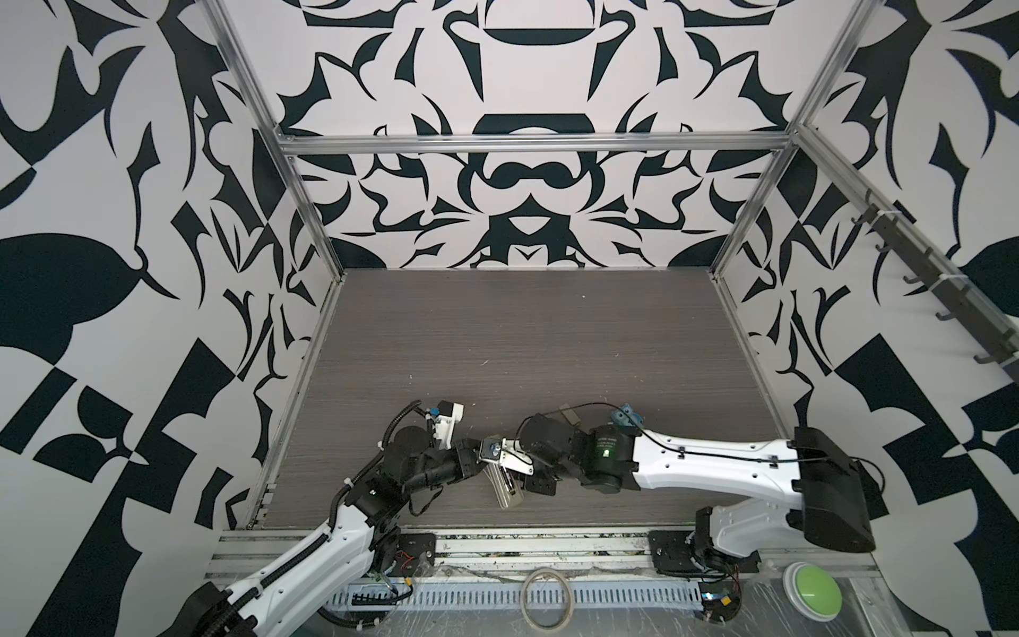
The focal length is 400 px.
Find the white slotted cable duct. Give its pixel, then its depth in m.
(646, 594), 0.721 m
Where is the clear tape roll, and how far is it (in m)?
(571, 601), 0.694 m
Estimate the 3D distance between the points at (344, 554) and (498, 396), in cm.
47.5
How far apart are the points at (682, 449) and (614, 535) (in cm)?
39.3
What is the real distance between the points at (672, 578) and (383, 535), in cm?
52.4
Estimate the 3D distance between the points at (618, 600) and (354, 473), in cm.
51.5
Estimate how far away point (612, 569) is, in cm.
74.5
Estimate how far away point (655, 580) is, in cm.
73.5
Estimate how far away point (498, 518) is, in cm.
80.0
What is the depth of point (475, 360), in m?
1.029
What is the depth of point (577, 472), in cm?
55.9
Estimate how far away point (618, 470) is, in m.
0.517
